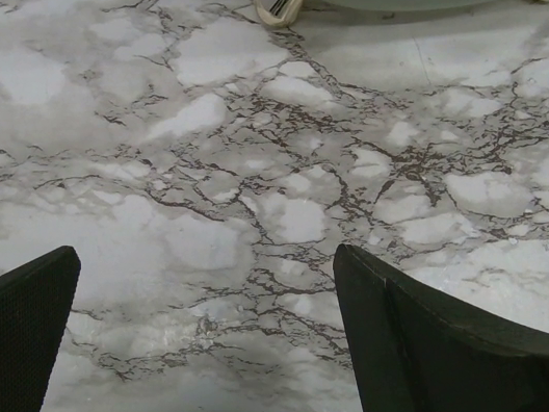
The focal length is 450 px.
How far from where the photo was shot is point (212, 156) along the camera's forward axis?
0.212 m

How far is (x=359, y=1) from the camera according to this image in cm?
21.3

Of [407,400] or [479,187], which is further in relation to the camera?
[479,187]

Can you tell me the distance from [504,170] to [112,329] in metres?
0.195

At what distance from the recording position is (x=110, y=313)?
0.598 feet

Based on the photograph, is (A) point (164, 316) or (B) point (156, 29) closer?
(A) point (164, 316)

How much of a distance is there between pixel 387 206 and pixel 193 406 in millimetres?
120

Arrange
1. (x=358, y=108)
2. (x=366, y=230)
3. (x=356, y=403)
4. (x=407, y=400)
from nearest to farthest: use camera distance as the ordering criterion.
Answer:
(x=407, y=400) < (x=356, y=403) < (x=366, y=230) < (x=358, y=108)

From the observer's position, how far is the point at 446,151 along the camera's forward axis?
8.94 inches

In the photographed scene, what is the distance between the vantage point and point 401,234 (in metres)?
0.210

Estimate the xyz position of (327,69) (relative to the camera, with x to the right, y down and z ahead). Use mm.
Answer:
(26, -71, 236)

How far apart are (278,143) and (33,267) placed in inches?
5.22

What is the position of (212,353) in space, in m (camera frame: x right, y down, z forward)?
(-0.025, 0.060, 0.182)

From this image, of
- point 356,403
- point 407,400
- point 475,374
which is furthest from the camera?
point 356,403

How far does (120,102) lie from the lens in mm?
216

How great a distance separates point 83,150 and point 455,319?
17.7cm

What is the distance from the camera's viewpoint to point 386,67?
0.241 m

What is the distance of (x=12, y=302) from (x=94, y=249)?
9.5 cm

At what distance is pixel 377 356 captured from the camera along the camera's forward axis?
116 millimetres

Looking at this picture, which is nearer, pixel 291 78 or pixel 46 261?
pixel 46 261

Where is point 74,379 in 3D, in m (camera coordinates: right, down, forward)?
(-0.080, 0.069, 0.172)

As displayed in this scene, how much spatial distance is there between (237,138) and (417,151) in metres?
0.087

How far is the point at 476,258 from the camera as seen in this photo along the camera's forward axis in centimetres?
21.0
